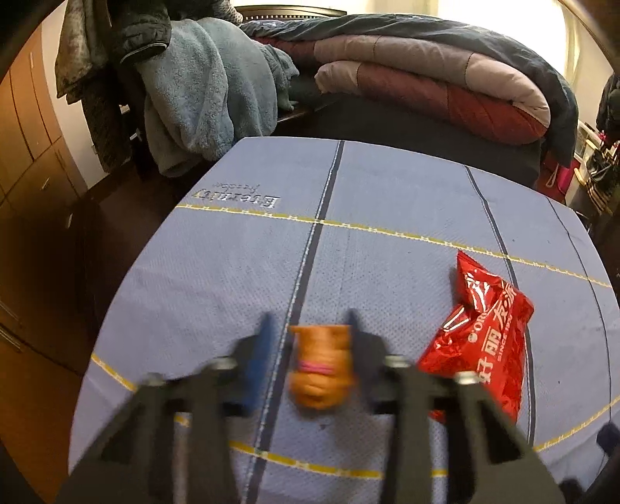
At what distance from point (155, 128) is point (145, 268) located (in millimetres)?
343

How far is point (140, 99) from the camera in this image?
29.2cm

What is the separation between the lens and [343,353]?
10.4 centimetres

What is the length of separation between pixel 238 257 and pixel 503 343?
0.18 m

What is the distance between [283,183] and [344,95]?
438 millimetres

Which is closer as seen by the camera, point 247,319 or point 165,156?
point 247,319

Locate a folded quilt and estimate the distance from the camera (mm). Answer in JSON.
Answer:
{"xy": [426, 81], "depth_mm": 337}

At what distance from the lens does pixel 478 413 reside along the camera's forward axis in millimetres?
47

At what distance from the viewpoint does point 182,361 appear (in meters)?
0.12

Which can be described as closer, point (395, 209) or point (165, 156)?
point (395, 209)

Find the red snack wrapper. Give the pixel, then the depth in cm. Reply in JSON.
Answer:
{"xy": [480, 333], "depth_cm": 9.8}

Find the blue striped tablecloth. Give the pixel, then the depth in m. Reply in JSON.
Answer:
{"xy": [233, 271], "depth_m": 0.155}

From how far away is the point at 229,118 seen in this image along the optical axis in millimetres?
374

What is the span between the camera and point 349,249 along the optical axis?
0.16 m

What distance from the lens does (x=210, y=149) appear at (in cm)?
35.2

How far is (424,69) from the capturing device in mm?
323

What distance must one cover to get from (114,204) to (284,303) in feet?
5.34

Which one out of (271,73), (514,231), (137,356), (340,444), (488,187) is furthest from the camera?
(271,73)

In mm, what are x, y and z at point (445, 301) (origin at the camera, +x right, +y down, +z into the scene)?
(86, 28, 135)

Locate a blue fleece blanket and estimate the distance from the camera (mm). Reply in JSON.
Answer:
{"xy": [202, 97], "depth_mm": 318}

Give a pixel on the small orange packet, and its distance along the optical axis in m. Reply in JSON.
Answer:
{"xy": [321, 367], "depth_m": 0.098}

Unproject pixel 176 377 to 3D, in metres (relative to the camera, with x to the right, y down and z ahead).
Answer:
(-0.077, 0.069, 0.108)
